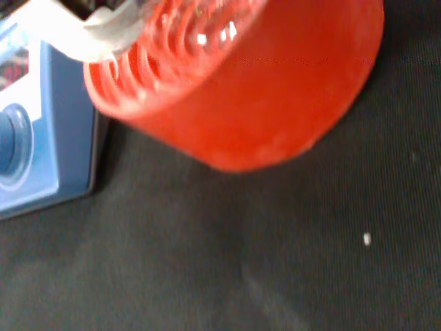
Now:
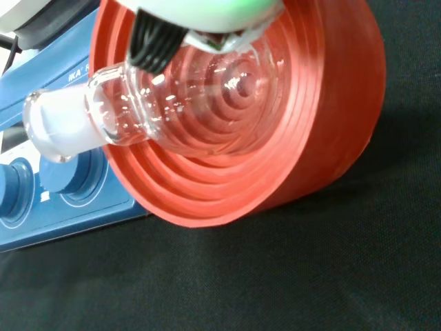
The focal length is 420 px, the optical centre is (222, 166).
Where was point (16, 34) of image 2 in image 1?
out of view
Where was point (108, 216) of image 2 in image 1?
[36, 200]
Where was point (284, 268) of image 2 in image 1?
[199, 257]
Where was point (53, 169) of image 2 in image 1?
out of view
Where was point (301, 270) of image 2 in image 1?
[213, 260]
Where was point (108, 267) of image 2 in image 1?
[46, 250]
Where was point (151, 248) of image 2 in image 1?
[84, 231]
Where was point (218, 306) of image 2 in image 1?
[138, 295]
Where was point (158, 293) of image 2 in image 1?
[87, 279]
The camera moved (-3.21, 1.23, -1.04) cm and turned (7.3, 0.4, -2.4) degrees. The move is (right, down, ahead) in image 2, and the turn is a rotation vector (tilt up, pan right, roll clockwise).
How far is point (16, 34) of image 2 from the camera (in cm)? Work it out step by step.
In image 1: out of view, so can't triangulate
Depth ≈ 28.0 cm
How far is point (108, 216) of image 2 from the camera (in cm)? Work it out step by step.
In image 1: (36, 200)
Lens distortion: small
With the camera's turn undone = (36, 200) rotated by (-7.3, -0.4, 2.4) degrees = (27, 247)
Disparity in x = 27 - 108 = -81 px
Pixels from centre = 27 - 222 = -195 px
Depth = (focal length × move right - pixels from centre × move ahead) / disparity = (420 × (-3.21) - (-195) × (-1.04)) / (-81) = (-1348.2 - 202.8) / (-81) = -1551 / (-81) = 19.1 cm
